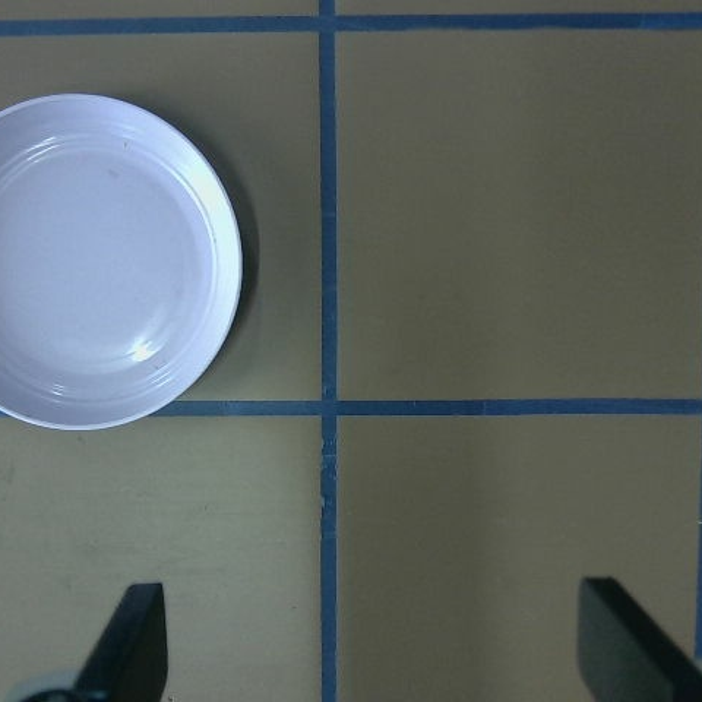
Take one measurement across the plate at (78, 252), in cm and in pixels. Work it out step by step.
True span ~ 19.5 cm
Edge pixels: (76, 95), (76, 427)
Apparent span = 427 - 95 = 332 px
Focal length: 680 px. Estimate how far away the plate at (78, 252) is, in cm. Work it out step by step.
Depth = focal length * true span / apparent span = 680 * 19.5 / 332 = 39.9 cm
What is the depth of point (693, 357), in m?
0.419
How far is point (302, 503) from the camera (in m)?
0.428
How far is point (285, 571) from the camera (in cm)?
43.0
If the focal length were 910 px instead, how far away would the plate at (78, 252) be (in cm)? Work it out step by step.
Depth = focal length * true span / apparent span = 910 * 19.5 / 332 = 53.4 cm
